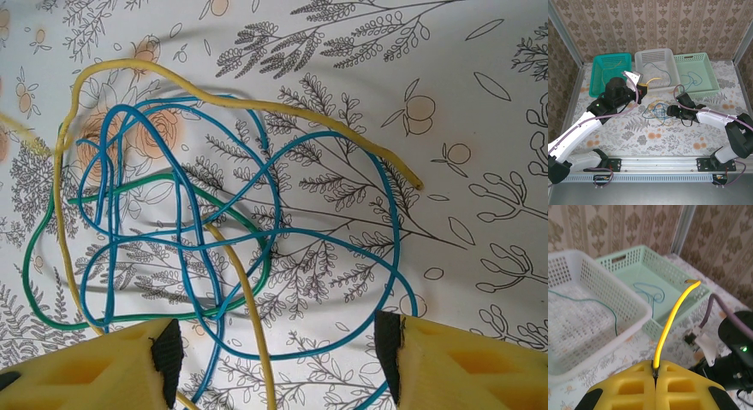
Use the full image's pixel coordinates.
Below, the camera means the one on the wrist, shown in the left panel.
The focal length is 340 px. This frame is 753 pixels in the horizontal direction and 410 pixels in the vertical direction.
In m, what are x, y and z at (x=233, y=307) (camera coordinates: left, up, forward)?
(0.018, -0.044, 0.144)

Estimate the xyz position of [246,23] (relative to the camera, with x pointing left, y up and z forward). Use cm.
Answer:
(1.3, 7.8, 14.2)

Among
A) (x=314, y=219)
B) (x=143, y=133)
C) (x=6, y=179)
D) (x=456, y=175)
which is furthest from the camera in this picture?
(x=6, y=179)

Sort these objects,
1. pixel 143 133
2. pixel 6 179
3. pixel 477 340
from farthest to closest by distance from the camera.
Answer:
pixel 6 179, pixel 143 133, pixel 477 340

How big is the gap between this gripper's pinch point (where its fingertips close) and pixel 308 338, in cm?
4.7

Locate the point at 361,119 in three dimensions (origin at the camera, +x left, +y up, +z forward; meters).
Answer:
(-0.031, 0.032, 0.123)

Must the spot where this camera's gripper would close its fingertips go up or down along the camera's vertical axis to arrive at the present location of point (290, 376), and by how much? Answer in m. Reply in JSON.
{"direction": "down", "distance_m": 0.036}

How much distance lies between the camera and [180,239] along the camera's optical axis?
0.159 meters

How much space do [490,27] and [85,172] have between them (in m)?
0.197

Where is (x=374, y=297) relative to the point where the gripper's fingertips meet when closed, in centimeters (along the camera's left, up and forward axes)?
(-3.5, 0.1, 3.0)

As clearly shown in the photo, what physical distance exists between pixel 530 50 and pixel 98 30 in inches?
7.80

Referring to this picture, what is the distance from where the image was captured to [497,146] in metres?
0.106

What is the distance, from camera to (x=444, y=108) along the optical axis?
0.366 feet

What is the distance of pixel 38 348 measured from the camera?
214mm

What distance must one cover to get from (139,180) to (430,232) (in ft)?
0.446

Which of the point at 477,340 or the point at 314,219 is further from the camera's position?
the point at 314,219

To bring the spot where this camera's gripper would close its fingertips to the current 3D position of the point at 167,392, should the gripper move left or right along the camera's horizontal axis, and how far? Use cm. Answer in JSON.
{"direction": "left", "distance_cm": 2.9}

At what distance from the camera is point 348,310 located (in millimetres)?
128

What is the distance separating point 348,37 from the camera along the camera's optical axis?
4.90 inches

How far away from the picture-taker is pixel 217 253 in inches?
5.98

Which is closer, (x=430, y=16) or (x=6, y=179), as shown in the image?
(x=430, y=16)

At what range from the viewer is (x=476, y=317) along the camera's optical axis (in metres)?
0.110

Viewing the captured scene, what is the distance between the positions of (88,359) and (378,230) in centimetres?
9.6

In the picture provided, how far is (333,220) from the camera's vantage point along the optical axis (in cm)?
12.9

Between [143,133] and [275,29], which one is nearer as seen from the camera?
[275,29]

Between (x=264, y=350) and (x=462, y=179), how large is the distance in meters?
0.094

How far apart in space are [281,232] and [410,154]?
0.058 meters
